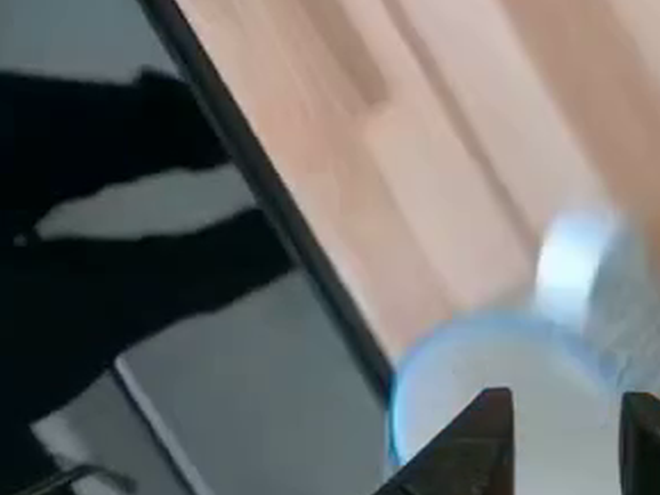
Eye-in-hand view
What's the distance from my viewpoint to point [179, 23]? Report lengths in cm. 41.7
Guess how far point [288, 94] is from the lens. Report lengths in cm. 38.1
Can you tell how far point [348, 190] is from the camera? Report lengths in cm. 37.1
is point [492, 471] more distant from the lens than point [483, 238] nope
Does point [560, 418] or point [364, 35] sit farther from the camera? point [364, 35]
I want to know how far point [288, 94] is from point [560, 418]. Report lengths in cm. 23.0
